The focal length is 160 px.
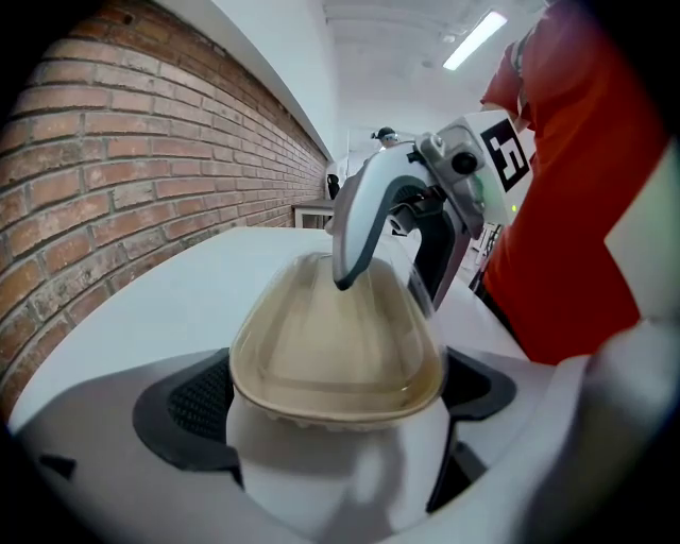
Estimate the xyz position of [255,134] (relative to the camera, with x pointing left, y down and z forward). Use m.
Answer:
(0.430, -0.703, 0.611)

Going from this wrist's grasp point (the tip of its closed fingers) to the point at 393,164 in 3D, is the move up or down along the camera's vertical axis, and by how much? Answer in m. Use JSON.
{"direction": "up", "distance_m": 0.127}

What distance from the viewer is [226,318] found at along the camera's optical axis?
150 mm

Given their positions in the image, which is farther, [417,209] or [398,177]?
[417,209]

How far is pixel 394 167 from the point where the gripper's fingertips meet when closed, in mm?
129

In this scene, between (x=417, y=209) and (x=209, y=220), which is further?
(x=209, y=220)

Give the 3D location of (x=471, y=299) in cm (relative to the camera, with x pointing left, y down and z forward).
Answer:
(-20.4, 4.2, 20.9)

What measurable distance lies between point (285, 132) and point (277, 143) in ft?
0.567

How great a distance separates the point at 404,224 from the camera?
0.173m

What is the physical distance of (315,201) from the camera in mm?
1677

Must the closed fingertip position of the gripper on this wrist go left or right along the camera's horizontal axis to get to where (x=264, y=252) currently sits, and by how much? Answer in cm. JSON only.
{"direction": "left", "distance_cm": 16.9}

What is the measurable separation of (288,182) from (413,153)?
50.90 inches

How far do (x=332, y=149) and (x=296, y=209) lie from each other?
1565mm

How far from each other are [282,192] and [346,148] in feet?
7.808

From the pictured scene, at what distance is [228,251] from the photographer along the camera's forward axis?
1.041 feet

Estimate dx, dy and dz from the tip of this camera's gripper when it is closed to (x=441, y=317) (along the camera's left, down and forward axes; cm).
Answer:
(-11.7, 0.2, 6.7)

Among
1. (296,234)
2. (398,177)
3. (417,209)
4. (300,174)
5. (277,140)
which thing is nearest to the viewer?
(398,177)

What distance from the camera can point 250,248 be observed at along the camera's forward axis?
33.7 centimetres

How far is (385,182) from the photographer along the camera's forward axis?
0.092 meters

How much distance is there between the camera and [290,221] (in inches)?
50.67

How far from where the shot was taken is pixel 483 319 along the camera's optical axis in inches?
6.63

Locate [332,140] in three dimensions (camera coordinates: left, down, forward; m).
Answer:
(0.123, -1.950, 1.987)

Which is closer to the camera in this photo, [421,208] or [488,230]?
[421,208]

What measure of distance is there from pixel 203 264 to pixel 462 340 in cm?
42.2

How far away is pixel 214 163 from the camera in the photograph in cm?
42.8

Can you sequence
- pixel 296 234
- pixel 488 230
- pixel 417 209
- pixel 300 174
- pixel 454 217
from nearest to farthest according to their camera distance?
pixel 454 217
pixel 417 209
pixel 296 234
pixel 300 174
pixel 488 230
